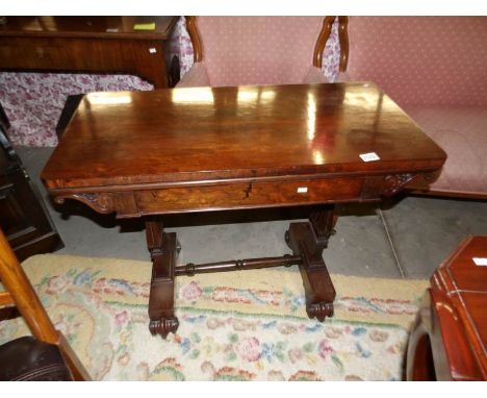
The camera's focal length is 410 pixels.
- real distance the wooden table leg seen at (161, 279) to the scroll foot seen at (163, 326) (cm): 12.2
